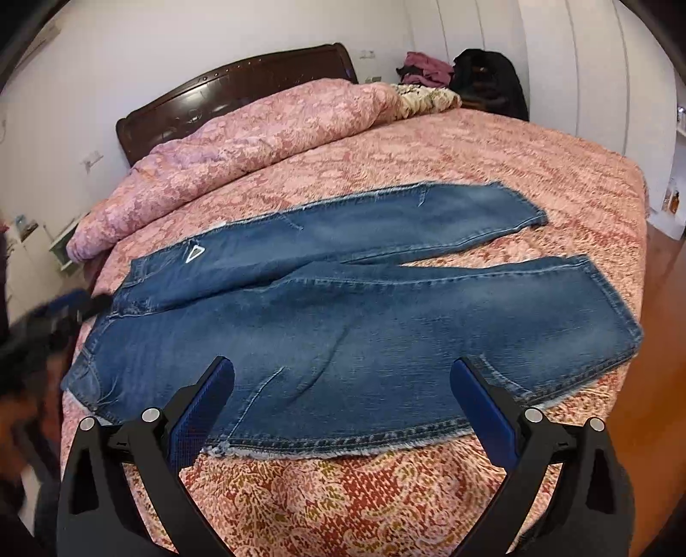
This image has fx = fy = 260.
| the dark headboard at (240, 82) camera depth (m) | 1.351 |
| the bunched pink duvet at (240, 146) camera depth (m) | 0.773 |
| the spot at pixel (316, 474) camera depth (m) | 0.156 |
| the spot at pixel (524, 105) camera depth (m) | 1.258 |
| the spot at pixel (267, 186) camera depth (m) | 0.640 |
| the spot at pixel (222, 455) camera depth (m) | 0.174 |
